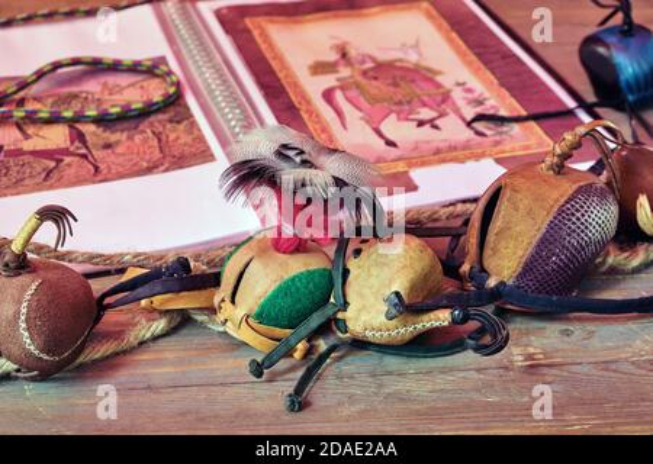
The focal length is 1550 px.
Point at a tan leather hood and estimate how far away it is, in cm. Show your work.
Location: (386, 280)
Edge pixels: (370, 341), (414, 237)
Size in the image = √((414 − 370)² + (341 − 237)²) = 113 px
Physical size ≈ 5.0 cm
Depth = focal length × physical size / size in the image = 1550 × 5.0 / 113 = 68.6 cm
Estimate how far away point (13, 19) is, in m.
0.988
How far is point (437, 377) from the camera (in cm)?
69.1
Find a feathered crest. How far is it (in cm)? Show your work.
Location: (298, 168)
Edge pixels: (228, 154), (375, 183)
Size in the image = √((375 − 228)² + (183 − 154)²) = 150 px
Physical size ≈ 6.5 cm
Depth = focal length × physical size / size in the image = 1550 × 6.5 / 150 = 67.2 cm
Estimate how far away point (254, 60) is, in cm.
94.0
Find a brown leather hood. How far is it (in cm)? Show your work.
Location: (517, 218)
Edge pixels: (463, 277), (568, 167)
Size in the image = √((568 − 463)² + (277 − 167)²) = 152 px
Physical size ≈ 6.9 cm
Depth = focal length × physical size / size in the image = 1550 × 6.9 / 152 = 70.4 cm
